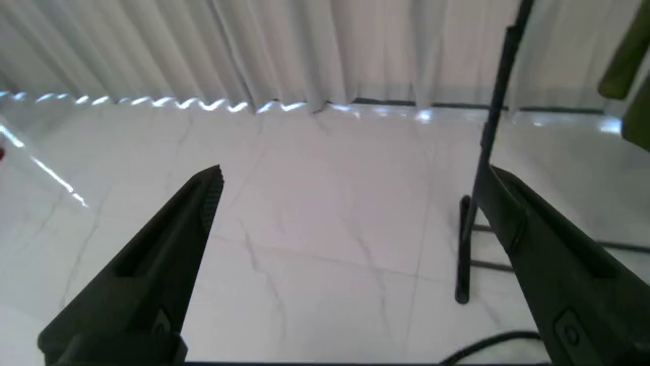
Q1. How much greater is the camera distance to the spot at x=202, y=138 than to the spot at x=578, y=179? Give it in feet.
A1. 1.9 feet

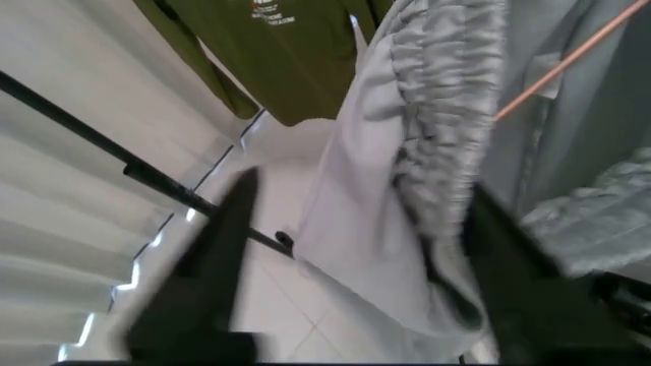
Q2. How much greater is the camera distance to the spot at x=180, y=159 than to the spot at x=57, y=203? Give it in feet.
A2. 1.0 feet

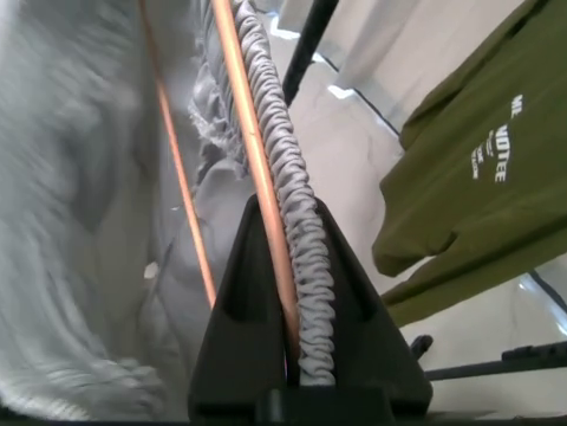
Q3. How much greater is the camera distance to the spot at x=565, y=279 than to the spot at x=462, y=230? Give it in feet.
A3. 3.1 feet

